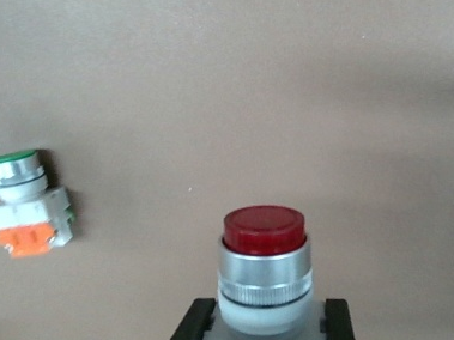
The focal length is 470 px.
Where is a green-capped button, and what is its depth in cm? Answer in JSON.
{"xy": [26, 202], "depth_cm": 28.0}
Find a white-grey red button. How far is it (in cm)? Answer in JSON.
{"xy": [264, 286], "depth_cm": 12.7}
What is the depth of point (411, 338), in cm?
34.2
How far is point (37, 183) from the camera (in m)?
0.287
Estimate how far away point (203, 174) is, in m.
0.305
